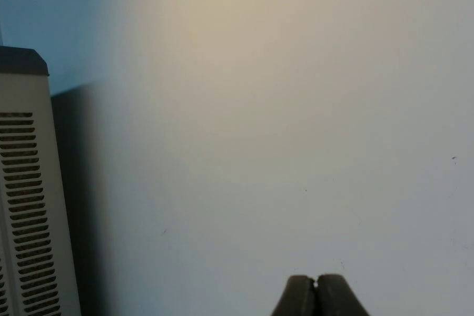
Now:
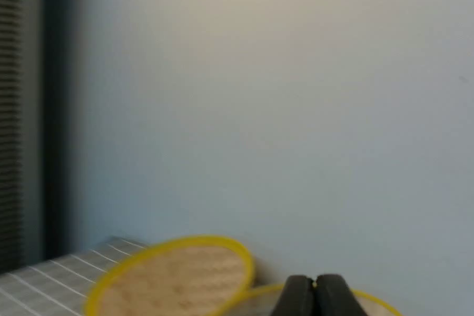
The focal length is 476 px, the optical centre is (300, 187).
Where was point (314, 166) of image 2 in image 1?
[340, 260]
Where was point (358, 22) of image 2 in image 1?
[362, 124]
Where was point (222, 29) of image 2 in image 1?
[240, 142]
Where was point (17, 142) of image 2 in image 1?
[61, 266]
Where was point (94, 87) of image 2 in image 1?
[128, 205]
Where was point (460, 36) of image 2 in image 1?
[458, 126]
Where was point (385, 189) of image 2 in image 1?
[412, 277]
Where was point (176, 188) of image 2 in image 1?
[211, 293]
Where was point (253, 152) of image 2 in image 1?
[280, 252]
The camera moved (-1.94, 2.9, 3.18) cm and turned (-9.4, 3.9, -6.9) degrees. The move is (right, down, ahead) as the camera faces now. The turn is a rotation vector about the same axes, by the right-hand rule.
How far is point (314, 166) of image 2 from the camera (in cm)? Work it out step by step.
Same point in image 1: (340, 260)
Lens distortion: small
Without the rotation = (340, 260) rotated by (9.4, -3.9, 6.9) degrees = (303, 184)
Parallax in y = 184 - 166 = 18 px
Pixels from centre = 184 - 187 = -3 px
Depth = (focal length * move down - pixels from centre * move ahead) / parallax = (476 * 2.9 - (-3) * 3.18) / 18 = (1380.4 - (-9.54)) / 18 = 1389.94 / 18 = 77.2 cm
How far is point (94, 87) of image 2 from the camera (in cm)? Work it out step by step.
Same point in image 1: (128, 205)
Lens distortion: small
Without the rotation = (128, 205) rotated by (9.4, -3.9, 6.9) degrees = (92, 102)
Parallax in y = 102 - 87 = 15 px
Pixels from centre = 102 - 187 = -85 px
Depth = (focal length * move down - pixels from centre * move ahead) / parallax = (476 * 2.9 - (-85) * 3.18) / 15 = (1380.4 - (-270.3)) / 15 = 1650.7 / 15 = 110.0 cm
